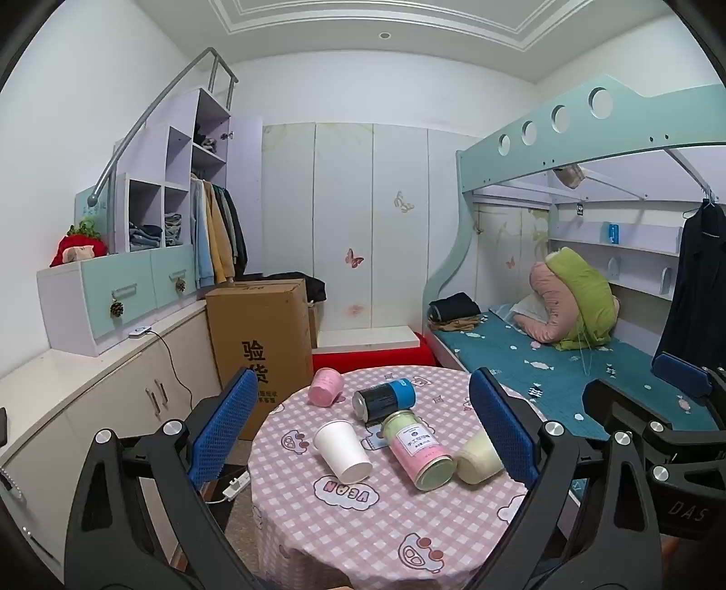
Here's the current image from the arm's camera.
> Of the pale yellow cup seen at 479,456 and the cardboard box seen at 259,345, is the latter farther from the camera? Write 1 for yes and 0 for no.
1
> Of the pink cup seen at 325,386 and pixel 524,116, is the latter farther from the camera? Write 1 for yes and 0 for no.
1
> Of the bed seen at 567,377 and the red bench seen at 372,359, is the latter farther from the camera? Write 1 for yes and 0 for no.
1
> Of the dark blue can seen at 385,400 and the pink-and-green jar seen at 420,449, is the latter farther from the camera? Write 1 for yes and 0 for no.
0
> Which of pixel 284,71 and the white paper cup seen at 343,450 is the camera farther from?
It would be pixel 284,71.
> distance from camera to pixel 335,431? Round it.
I'd estimate 39 cm.
